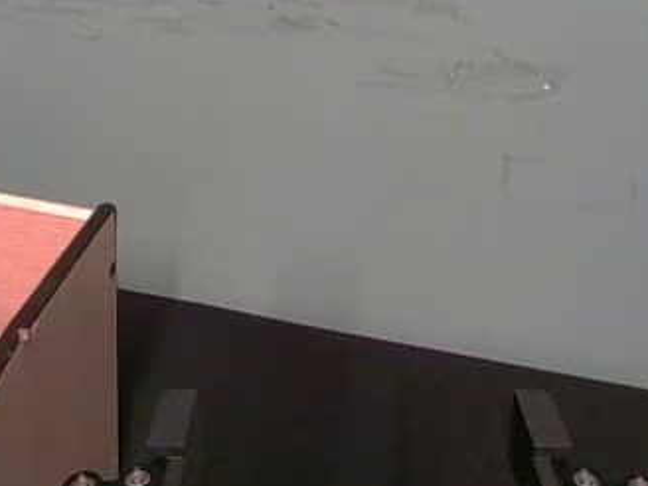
What depth does the camera see the point at x=208, y=437 at? [centimetres] A rough figure will do. Answer in a sentence. -> The distance from the camera to the point at x=208, y=437 is 36 cm.
How far back from the lens is the point at x=374, y=8? [centimetres] A rough figure will do. Answer in a sentence. -> The point at x=374, y=8 is at a depth of 35 cm.
distance from the point at x=184, y=103 to the point at x=208, y=437? [centimetres] A rough figure will do. Answer in a sentence. -> From the point at x=184, y=103 to the point at x=208, y=437 it is 16 cm.
Taking 65 cm as the threshold, is the point at x=617, y=72 beyond it from the camera? Yes or no? -> no
I need to know if the point at x=32, y=62 is closer than 20 cm to the camera. Yes or no? -> no
Tell me how far it is between the point at x=641, y=342 and the point at x=374, y=8. [centimetres] A rough figure will do. Answer in a sentence. -> The point at x=641, y=342 and the point at x=374, y=8 sit about 23 cm from each other.
